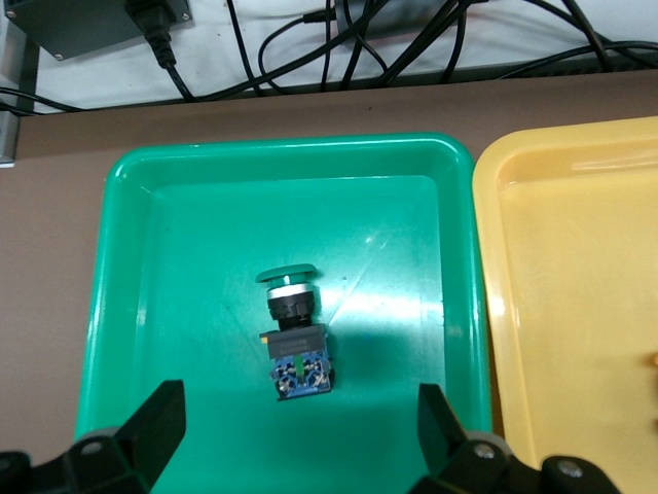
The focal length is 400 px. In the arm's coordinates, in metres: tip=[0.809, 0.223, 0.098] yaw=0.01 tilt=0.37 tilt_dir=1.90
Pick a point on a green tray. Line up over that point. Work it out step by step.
Green tray: pixel (371, 208)
Spot straight below the gripper: (327, 378)
Offset right in the picture ≈ 0.030 m
Offset up in the picture ≈ 0.112 m
Picture right, in the arm's axes = (cos(yaw), sin(yaw)) = (cos(0.01), sin(0.01)) = (1.000, 0.010)
Picture up, in the arm's axes = (-sin(yaw), cos(yaw)) = (-0.010, 1.000)
Move = offset right × picture right + offset up × picture up = 0.030 × (1.000, 0.010) + 0.112 × (-0.010, 1.000) = (0.029, 0.112) m
New position = tip + move = (0.809, 0.223) + (0.029, 0.112) = (0.838, 0.335) m
Distance to move = √(0.029² + 0.112²) = 0.116 m
Lined up before the move (within 0.02 m)? 0.116 ≥ 0.02, so no
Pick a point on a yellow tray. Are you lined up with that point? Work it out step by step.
Yellow tray: pixel (568, 195)
Spot straight below the gripper: (327, 378)
Offset right in the picture ≈ 0.161 m
Offset up in the picture ≈ 0.114 m
Picture right, in the arm's axes = (cos(yaw), sin(yaw)) = (cos(0.01), sin(0.01)) = (1.000, 0.010)
Picture up, in the arm's axes = (-sin(yaw), cos(yaw)) = (-0.010, 1.000)
Move = offset right × picture right + offset up × picture up = 0.161 × (1.000, 0.010) + 0.114 × (-0.010, 1.000) = (0.160, 0.116) m
New position = tip + move = (0.809, 0.223) + (0.160, 0.116) = (0.969, 0.339) m
Distance to move = √(0.160² + 0.116²) = 0.198 m
Lined up (within 0.02 m)? 0.198 ≥ 0.02, so no
